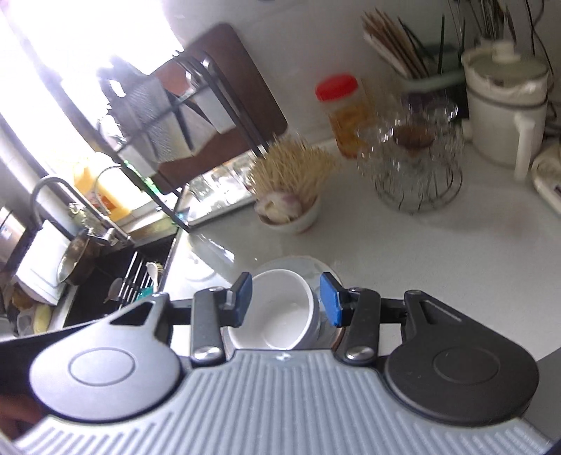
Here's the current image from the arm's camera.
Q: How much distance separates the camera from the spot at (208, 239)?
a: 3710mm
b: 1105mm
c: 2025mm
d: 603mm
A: d
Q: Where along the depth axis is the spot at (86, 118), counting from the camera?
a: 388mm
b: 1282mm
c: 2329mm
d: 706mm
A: d
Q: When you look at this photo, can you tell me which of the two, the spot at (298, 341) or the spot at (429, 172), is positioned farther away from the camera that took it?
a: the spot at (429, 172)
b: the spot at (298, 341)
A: a
